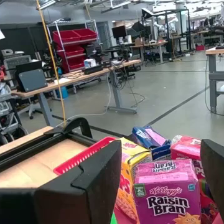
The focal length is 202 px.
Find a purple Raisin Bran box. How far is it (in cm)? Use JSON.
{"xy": [166, 193], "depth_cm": 22.3}
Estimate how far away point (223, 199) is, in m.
0.082
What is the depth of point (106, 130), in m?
2.670
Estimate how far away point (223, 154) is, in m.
0.084
